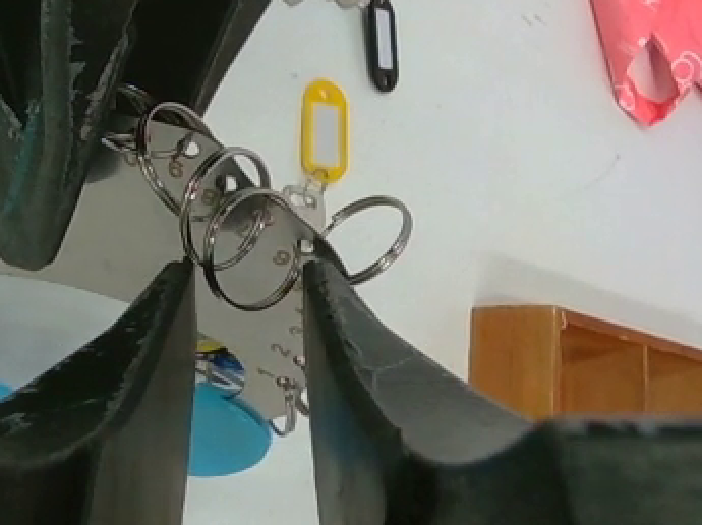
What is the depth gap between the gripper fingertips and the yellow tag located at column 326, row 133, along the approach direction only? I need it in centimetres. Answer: 16.6 cm
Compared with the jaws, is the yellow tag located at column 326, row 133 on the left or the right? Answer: Right
